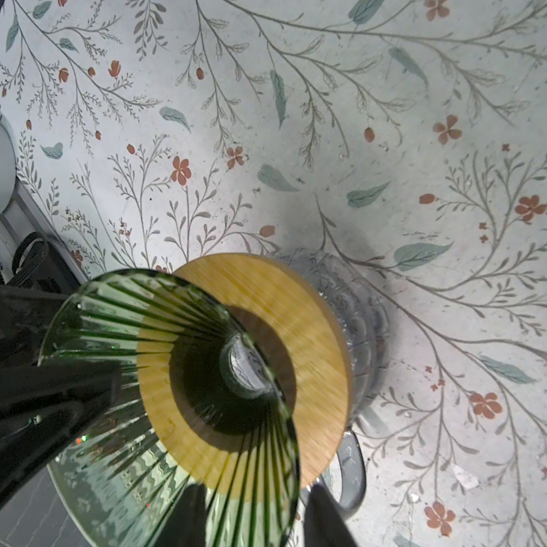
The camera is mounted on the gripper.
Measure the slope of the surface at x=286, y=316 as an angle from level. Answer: about 6°
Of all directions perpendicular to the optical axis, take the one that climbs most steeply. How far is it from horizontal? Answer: about 22°
